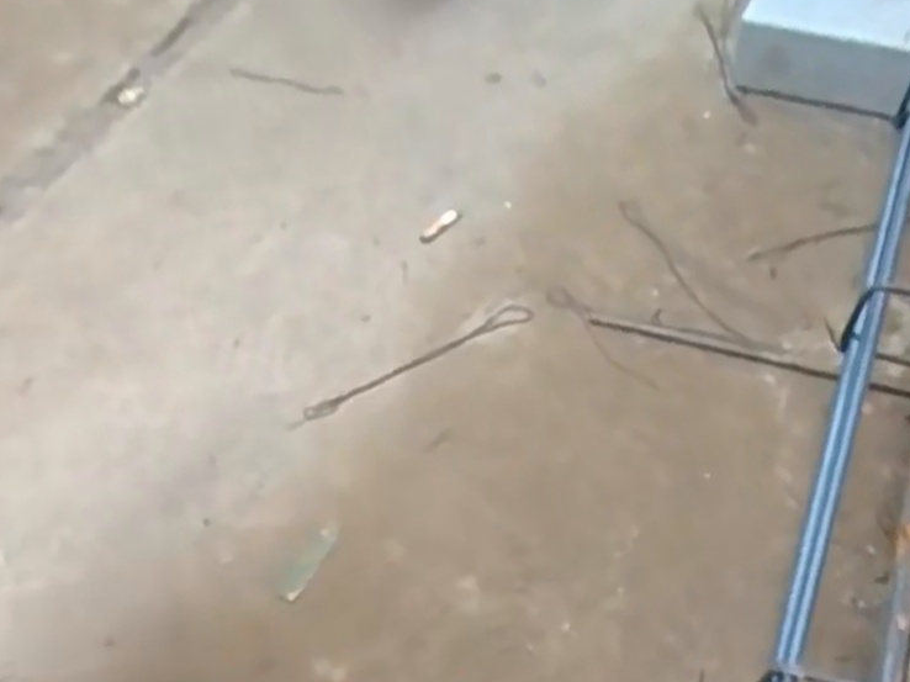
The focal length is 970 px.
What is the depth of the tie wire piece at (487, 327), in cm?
77.8
